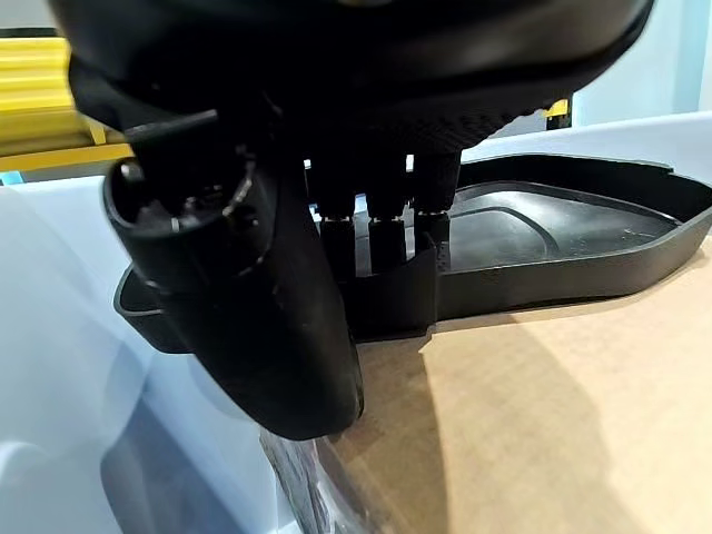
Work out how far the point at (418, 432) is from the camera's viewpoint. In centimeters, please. Approx. 8.8 centimeters
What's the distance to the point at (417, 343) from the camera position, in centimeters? Approx. 11.8 centimeters
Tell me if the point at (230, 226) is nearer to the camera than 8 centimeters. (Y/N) Y
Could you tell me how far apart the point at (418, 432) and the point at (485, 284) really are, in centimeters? Approx. 6.2 centimeters
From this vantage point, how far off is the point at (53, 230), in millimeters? Approx. 199 millimeters
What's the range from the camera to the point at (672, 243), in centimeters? Approx. 12.9 centimeters
